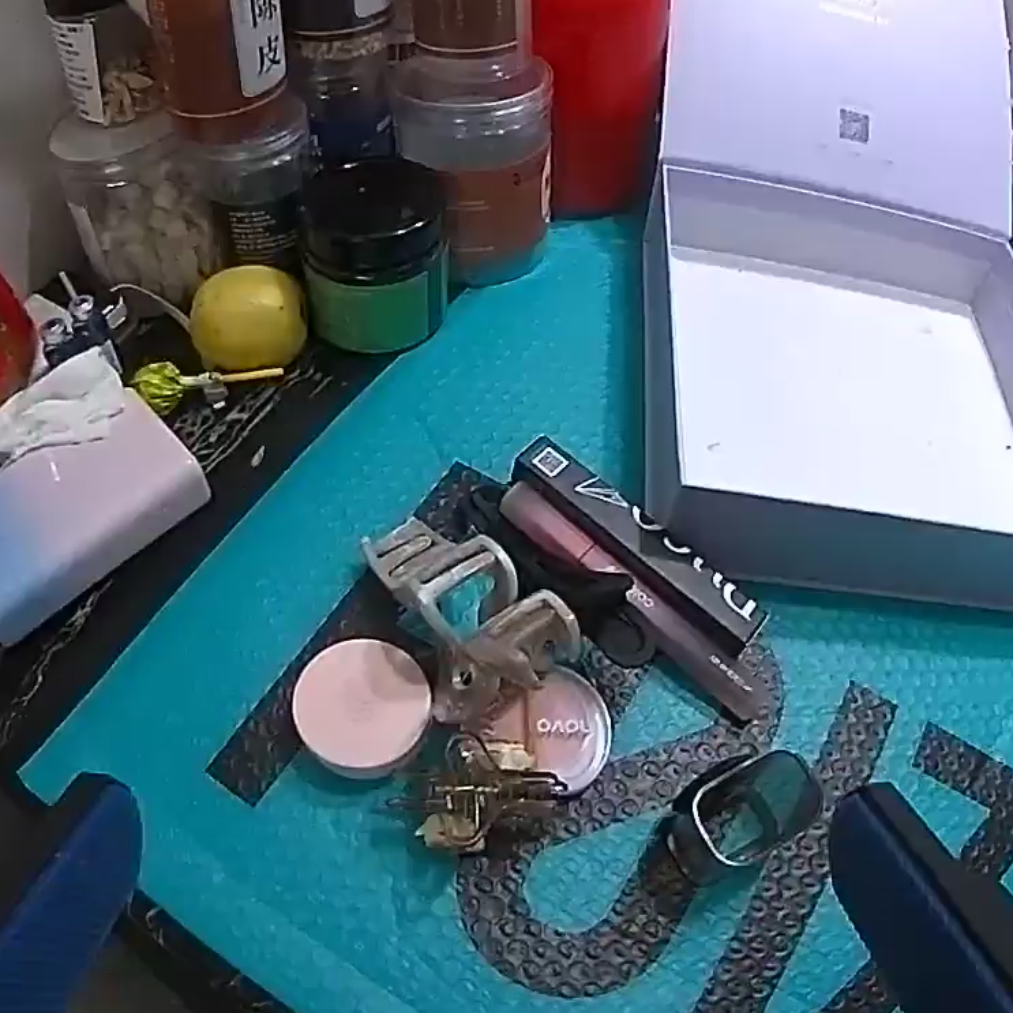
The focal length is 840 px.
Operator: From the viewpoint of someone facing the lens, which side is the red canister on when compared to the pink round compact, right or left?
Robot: left
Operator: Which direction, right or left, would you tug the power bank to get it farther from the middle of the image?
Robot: left
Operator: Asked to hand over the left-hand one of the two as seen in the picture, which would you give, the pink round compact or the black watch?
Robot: the pink round compact
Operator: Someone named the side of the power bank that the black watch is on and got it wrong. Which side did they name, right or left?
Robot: left
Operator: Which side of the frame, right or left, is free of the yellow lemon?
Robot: right
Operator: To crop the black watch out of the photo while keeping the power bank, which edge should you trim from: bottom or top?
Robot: bottom
